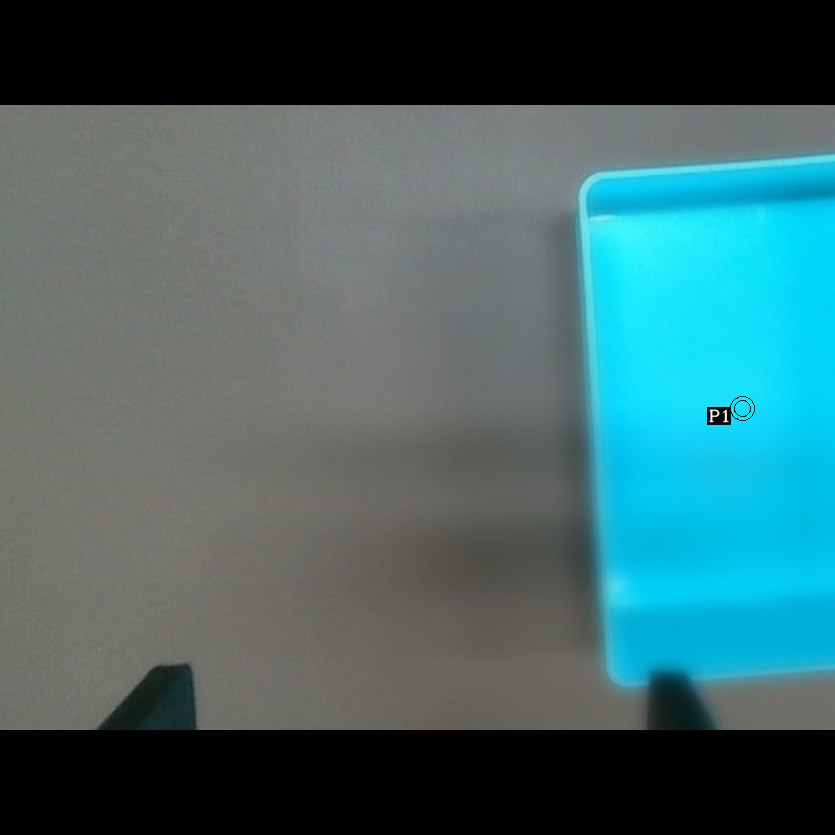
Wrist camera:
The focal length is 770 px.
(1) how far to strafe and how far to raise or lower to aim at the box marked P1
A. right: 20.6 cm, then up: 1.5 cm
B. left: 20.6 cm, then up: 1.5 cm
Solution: A
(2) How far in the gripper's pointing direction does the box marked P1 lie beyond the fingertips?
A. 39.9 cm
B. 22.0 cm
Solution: A
